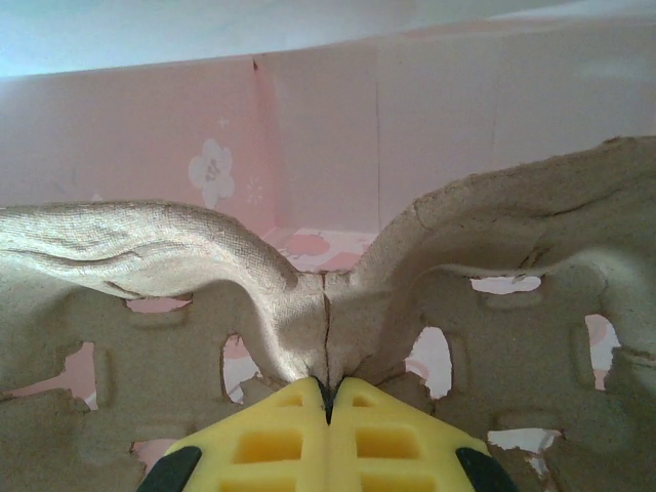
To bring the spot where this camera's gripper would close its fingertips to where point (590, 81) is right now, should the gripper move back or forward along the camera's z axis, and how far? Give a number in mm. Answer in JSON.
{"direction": "forward", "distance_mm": 112}

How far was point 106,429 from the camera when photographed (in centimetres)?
11.1

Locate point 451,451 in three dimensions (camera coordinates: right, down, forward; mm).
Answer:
(19, 31, 62)

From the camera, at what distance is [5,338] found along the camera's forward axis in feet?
0.329

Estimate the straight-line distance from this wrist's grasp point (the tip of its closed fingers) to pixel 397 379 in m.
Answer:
0.019

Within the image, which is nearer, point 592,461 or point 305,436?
point 305,436

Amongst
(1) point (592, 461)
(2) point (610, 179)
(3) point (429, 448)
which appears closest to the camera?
(3) point (429, 448)

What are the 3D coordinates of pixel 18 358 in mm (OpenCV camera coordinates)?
(-80, 28, 104)

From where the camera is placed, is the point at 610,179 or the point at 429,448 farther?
the point at 610,179

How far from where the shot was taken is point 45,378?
11.1 centimetres

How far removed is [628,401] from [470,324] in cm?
4.6

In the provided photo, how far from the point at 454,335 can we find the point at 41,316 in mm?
108

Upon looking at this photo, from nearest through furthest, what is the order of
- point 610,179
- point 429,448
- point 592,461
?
point 429,448 < point 610,179 < point 592,461

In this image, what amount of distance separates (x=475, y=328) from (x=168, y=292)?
80mm

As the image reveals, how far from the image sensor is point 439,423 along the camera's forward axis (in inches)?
2.76

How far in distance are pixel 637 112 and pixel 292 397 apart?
0.745ft

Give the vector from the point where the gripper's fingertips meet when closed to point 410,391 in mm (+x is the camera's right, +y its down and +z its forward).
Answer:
(20, 0, 9)

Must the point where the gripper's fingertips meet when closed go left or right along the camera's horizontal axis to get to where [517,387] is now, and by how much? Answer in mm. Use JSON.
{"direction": "right", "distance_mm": 49}

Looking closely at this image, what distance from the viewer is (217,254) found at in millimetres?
89

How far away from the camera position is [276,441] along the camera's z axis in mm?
71

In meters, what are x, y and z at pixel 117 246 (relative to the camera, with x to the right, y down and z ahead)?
(-0.046, -0.001, 0.088)

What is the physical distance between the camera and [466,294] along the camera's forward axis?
0.339 feet

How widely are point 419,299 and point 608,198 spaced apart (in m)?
0.047

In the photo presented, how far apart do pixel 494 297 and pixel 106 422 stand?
0.111 meters

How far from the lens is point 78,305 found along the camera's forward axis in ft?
0.353

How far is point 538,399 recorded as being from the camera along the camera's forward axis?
105 millimetres

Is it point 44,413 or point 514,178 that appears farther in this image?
point 44,413
